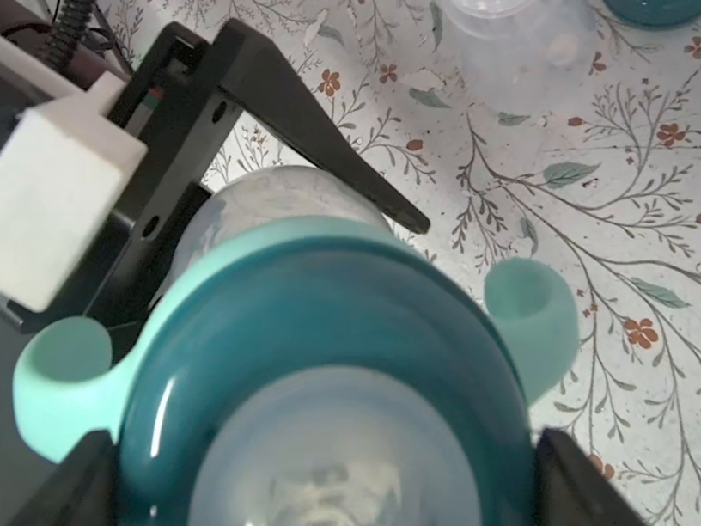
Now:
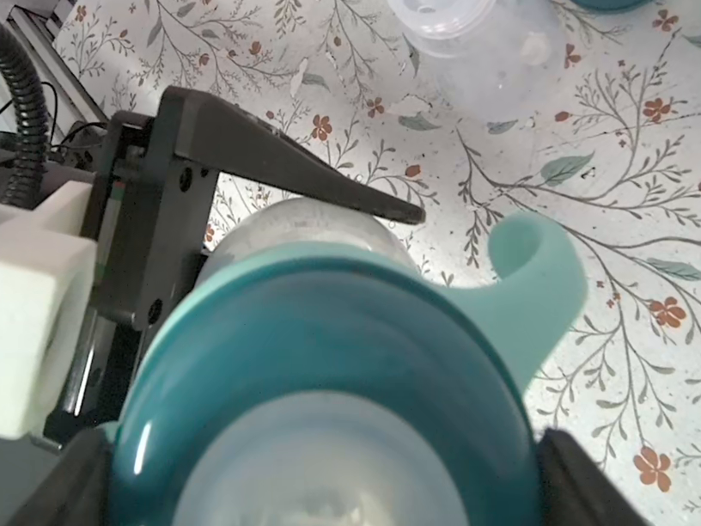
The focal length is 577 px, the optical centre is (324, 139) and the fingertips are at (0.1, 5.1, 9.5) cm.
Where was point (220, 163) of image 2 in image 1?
[252, 105]
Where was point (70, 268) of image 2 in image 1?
[128, 167]
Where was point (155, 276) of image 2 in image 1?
[162, 194]
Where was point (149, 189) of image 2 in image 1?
[185, 111]
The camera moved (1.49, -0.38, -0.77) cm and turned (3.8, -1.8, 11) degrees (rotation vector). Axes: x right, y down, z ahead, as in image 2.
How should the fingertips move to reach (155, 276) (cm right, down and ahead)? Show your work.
Match in image 1: (162, 194)
Lens distortion: small
Corrected for the turn = (162, 194) rotated by (-3.8, 1.8, -11) degrees = (197, 260)
Parallax in x = 197 - 155 = 42 px
Pixels from centre = 197 - 324 = -127 px
Depth = (focal length × move right - pixels from centre × move ahead) / parallax = (577 × 1.49 - (-127) × (-0.77)) / 42 = (859.73 - 97.79) / 42 = 761.94 / 42 = 18.1 cm
Right of the camera ≈ -5.3 cm
Down from the camera ≈ 4.0 cm
From the fingertips = (right, down, depth) - fingertips = (-5.3, 4.0, 18.1) - (0.1, 5.1, 9.5) = (-5.4, -1.1, 8.6) cm
Between the fingers? no
